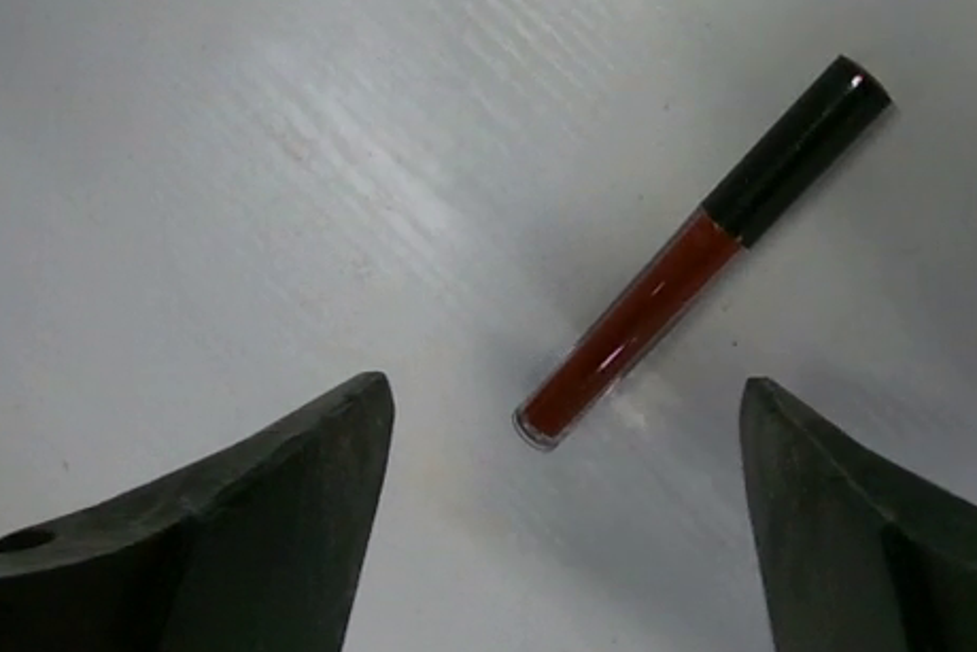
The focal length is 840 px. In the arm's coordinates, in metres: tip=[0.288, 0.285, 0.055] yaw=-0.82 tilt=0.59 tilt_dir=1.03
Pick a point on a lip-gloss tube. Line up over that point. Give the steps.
Lip-gloss tube: pixel (706, 251)
Going straight down, the gripper lands at: (594, 335)
Offset right in the image ≈ 0.023 m
Offset up in the image ≈ 0.021 m
Image right, in the arm's axes = (cos(yaw), sin(yaw)) = (cos(-0.82), sin(-0.82)) = (0.682, -0.731)
Image up, in the arm's axes = (-sin(yaw), cos(yaw)) = (0.731, 0.682)
Move = offset right × image right + offset up × image up = 0.023 × (0.682, -0.731) + 0.021 × (0.731, 0.682) = (0.031, -0.002) m
New position = tip + move = (0.288, 0.285) + (0.031, -0.002) = (0.319, 0.283) m
Distance to move = √(0.031² + (-0.002)²) = 0.031 m
Lined up to begin with (within 0.02 m)? 0.031 ≥ 0.02, so no
